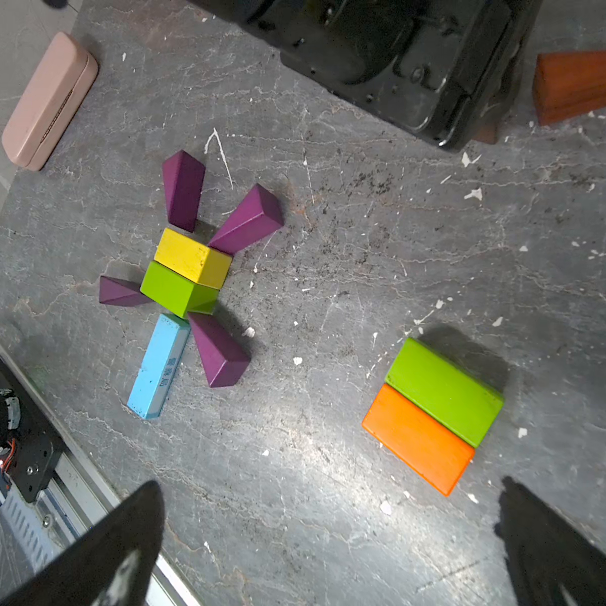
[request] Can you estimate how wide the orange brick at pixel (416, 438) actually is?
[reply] 2.9 cm
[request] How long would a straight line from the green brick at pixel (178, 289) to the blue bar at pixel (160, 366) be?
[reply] 7.0 cm
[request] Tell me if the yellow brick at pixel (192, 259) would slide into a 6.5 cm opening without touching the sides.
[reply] yes
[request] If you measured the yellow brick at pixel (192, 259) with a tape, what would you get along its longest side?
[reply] 6.5 cm
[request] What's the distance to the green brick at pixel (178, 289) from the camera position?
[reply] 28.3 cm
